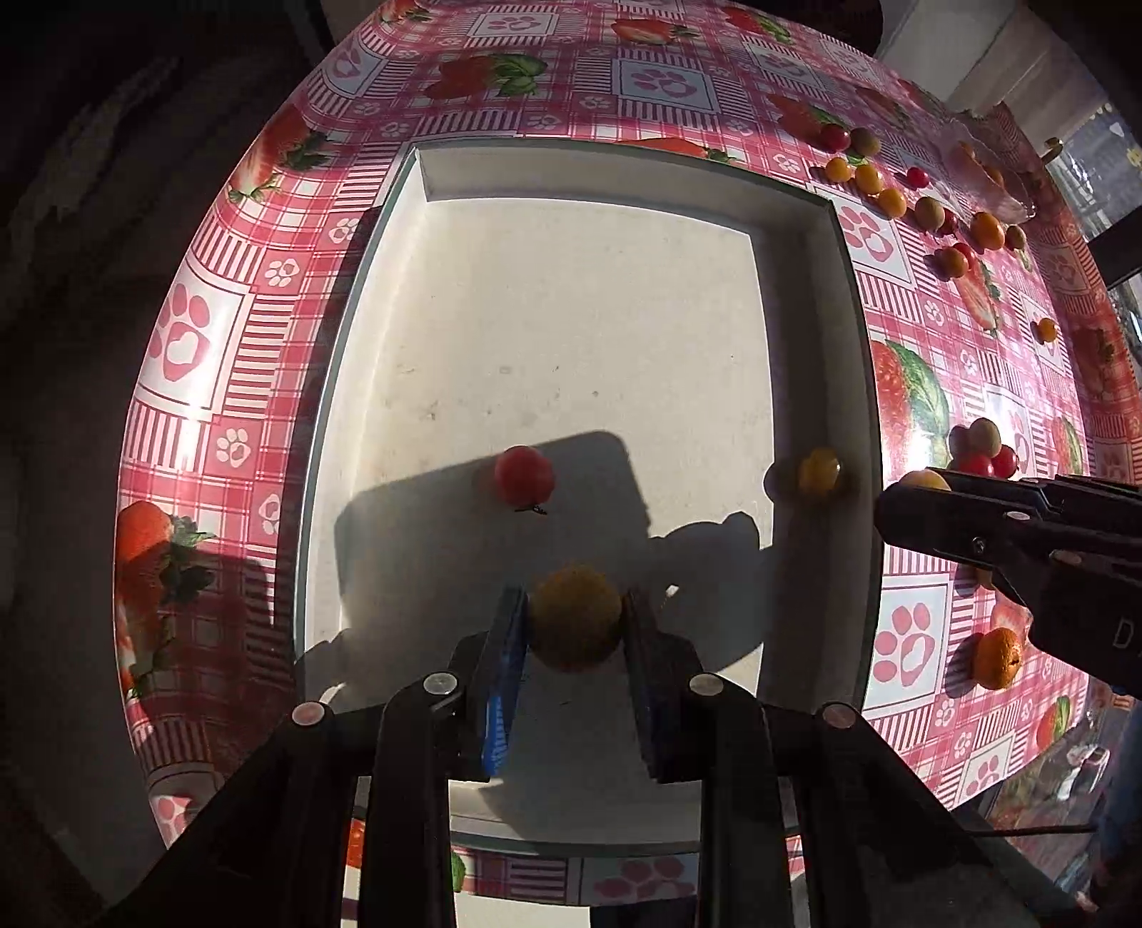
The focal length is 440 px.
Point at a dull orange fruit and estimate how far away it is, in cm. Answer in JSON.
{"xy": [575, 618], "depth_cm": 10.7}
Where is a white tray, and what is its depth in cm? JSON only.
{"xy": [814, 215], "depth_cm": 17.2}
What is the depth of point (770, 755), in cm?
5.8
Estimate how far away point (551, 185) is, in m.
0.187
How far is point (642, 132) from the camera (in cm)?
20.4
